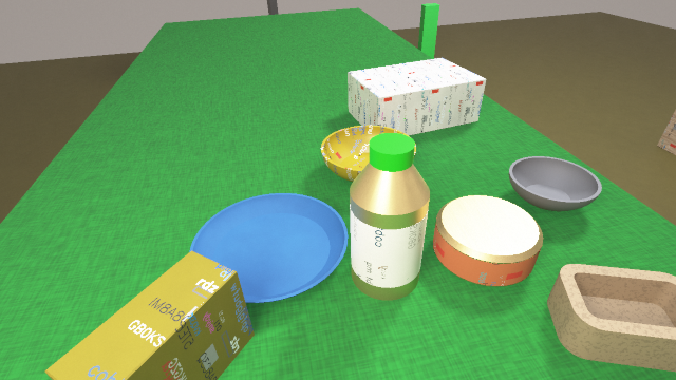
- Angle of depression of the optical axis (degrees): 35 degrees
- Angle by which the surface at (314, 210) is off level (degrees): 43 degrees
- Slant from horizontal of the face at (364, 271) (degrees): 90 degrees
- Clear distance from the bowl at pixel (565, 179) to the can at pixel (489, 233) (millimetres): 31 mm
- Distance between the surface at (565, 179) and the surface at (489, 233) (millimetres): 159 mm
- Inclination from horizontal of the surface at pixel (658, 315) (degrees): 1 degree
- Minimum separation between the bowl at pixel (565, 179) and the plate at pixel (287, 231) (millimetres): 174 mm
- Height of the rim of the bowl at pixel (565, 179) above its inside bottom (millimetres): 24 mm
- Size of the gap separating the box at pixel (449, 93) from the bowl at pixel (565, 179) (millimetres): 145 mm
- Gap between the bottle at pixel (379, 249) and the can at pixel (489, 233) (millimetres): 19 mm
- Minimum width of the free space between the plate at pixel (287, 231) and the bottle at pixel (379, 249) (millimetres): 6 mm
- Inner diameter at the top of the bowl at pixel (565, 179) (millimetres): 77 mm
